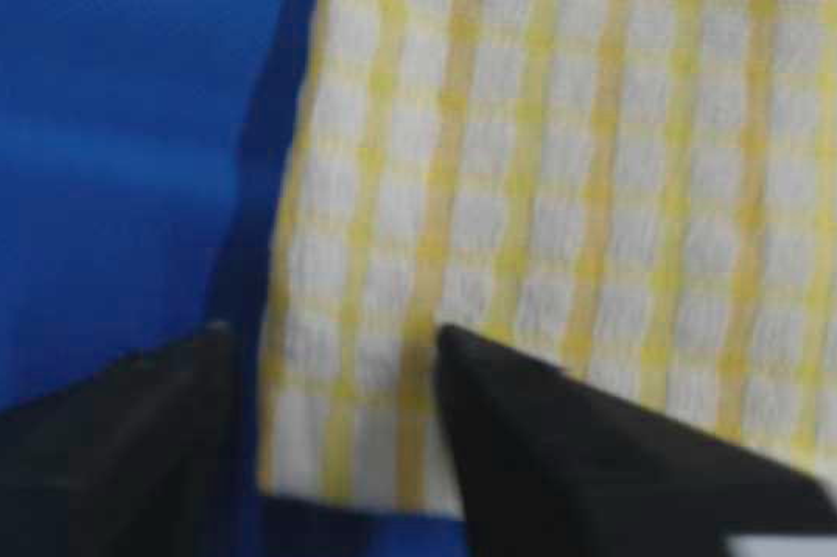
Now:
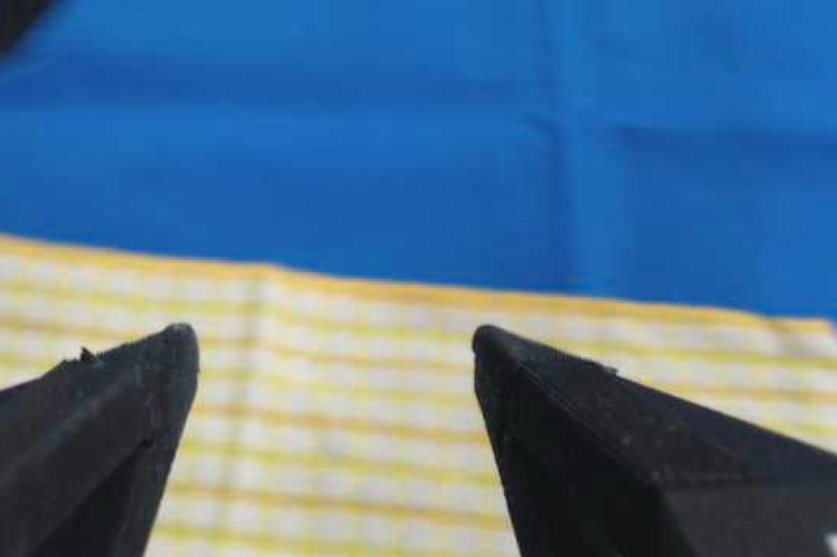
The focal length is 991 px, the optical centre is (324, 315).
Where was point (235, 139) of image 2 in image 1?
out of view
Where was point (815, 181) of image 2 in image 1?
out of view
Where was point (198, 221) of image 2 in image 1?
out of view
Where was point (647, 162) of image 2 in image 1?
out of view
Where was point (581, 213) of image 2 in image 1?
out of view
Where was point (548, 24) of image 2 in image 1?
out of view
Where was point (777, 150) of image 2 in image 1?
out of view
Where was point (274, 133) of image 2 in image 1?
out of view
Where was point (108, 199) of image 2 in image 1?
out of view
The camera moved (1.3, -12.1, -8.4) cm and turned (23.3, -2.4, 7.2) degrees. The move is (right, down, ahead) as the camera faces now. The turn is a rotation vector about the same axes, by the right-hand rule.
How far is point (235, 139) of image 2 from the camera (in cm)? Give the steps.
In image 1: out of view, so can't triangulate
Estimated depth: about 36.4 cm
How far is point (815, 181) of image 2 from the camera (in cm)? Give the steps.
In image 1: out of view, so can't triangulate
Estimated depth: about 36.2 cm
